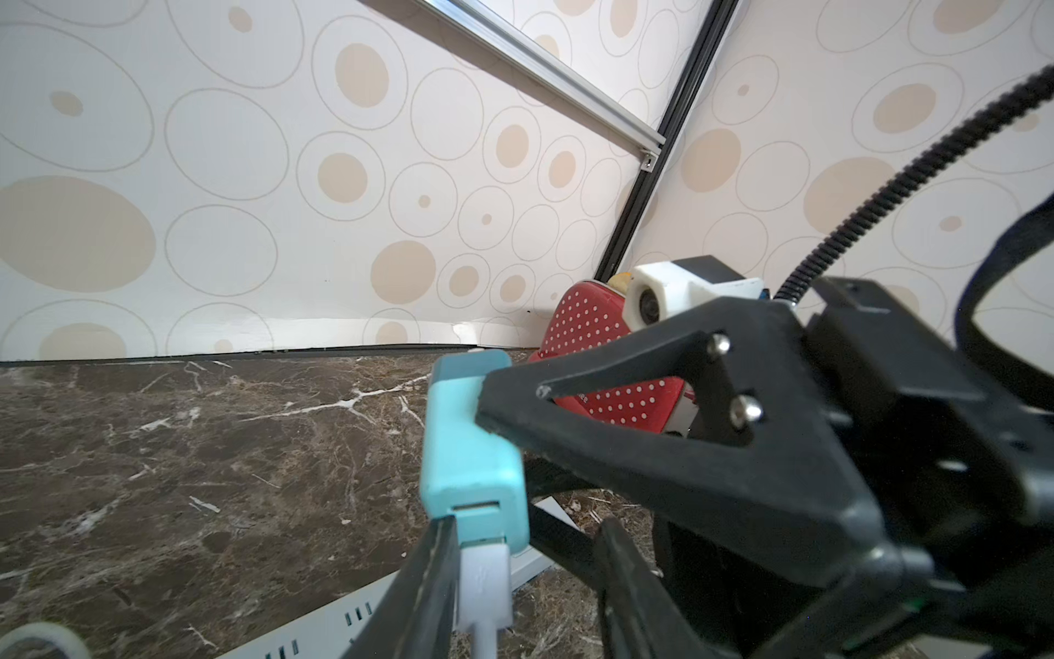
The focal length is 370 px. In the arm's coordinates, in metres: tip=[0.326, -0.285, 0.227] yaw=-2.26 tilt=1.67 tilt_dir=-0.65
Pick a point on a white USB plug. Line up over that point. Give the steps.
White USB plug: at (485, 587)
Spot straight below the gripper: (523, 537)
Error right in the image ~ -0.006 m
Error up in the image ~ -0.007 m
Image right, in the arm's axes = (cos(yaw), sin(yaw)) = (cos(-2.26), sin(-2.26)) = (-0.636, -0.772)
Image up, in the arm's axes = (-sin(yaw), cos(yaw)) = (0.772, -0.636)
Move = error right * image right + error up * image up = -0.006 * (-0.636, -0.772) + (-0.007) * (0.772, -0.636) = (-0.002, 0.009) m
New position = tip + move = (0.326, -0.285) + (-0.002, 0.009) = (0.324, -0.276) m
Length of the move = sqrt((-0.002)**2 + 0.009**2) = 0.009 m
Lined up already (within 0.02 m)? 0.009 < 0.02, so yes
